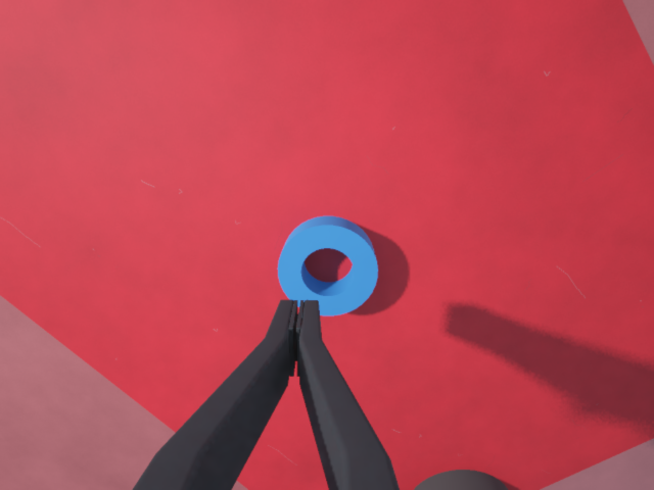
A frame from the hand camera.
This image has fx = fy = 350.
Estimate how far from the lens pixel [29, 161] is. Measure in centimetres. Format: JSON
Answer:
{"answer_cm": 21}
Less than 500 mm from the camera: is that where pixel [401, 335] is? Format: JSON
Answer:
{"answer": true}
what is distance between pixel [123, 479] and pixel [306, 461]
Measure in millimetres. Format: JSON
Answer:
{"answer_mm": 167}
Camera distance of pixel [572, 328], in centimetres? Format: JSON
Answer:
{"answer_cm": 24}
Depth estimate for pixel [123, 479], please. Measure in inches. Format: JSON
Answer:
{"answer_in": 12}
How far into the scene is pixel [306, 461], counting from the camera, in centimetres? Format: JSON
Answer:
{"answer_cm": 29}
